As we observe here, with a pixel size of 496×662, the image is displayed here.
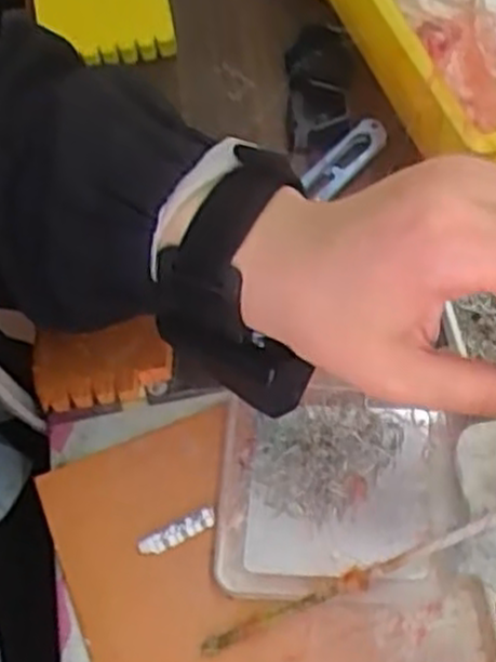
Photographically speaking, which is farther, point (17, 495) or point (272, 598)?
point (17, 495)

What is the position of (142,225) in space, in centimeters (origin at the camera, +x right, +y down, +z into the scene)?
(-3.8, -3.8, 32.3)

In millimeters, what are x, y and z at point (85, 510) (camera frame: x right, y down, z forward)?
(-75, 84, 401)

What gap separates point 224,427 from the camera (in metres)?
0.413

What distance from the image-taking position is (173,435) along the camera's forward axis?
41.6 centimetres

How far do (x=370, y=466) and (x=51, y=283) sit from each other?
165 millimetres

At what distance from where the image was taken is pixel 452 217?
0.862 feet

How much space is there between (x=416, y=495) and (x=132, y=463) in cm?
13.7

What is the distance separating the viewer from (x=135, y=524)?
396mm

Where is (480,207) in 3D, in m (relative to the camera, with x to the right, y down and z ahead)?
(0.073, -0.038, 0.263)

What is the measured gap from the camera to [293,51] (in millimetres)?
520

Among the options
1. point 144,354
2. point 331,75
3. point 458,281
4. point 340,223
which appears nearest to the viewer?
point 458,281

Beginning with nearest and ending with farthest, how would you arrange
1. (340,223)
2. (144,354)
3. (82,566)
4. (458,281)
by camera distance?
(458,281)
(340,223)
(82,566)
(144,354)

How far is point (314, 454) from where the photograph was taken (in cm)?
40.1

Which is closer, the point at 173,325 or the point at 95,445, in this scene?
the point at 173,325

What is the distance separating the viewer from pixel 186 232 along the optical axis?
33.0 centimetres

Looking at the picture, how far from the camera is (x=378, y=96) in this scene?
0.515 metres

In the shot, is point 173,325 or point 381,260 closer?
point 381,260

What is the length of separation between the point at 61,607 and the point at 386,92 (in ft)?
1.079

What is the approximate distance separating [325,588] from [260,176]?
176 millimetres

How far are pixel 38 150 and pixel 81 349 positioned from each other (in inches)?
5.04

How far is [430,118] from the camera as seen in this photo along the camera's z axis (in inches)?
16.91
